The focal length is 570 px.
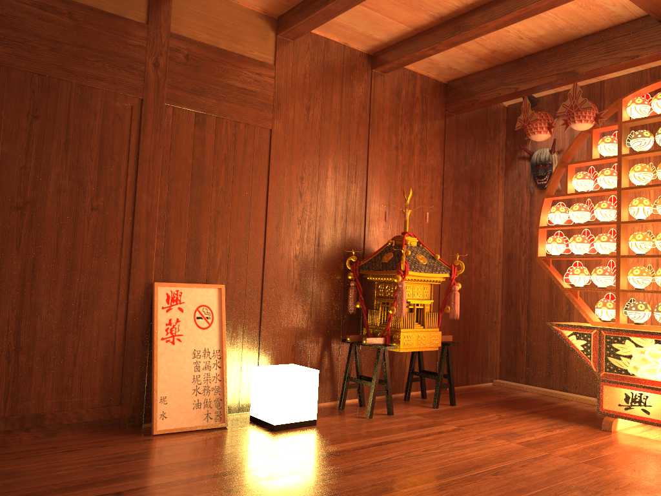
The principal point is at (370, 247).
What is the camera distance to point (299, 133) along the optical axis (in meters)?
3.80

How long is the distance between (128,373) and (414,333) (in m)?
1.73

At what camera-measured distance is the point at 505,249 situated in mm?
5155

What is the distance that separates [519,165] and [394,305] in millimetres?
2169

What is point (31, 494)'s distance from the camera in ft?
6.88

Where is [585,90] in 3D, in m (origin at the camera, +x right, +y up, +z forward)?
(1.76, 1.29, 4.66)

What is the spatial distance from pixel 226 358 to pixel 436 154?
239 centimetres

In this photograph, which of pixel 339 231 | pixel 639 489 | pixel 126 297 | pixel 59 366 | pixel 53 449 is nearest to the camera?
pixel 639 489

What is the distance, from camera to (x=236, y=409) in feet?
11.4

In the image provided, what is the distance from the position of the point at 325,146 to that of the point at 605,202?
193cm

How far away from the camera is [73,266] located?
291 cm

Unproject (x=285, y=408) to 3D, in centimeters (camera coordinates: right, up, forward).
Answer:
(-47, -89, 317)

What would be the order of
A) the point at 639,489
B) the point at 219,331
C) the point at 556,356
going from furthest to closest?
the point at 556,356 → the point at 219,331 → the point at 639,489

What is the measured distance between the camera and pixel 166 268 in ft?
10.5

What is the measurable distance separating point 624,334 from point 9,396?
338cm

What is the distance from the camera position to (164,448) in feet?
8.95

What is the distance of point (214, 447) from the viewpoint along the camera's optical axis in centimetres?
279

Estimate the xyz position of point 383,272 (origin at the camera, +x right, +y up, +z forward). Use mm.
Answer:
(88, -159, 3760)

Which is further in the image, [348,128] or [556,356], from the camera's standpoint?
[556,356]

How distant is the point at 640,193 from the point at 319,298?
250 cm

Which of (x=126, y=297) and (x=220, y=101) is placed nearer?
(x=126, y=297)

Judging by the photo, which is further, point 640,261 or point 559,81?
point 640,261

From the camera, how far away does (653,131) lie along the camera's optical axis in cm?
421
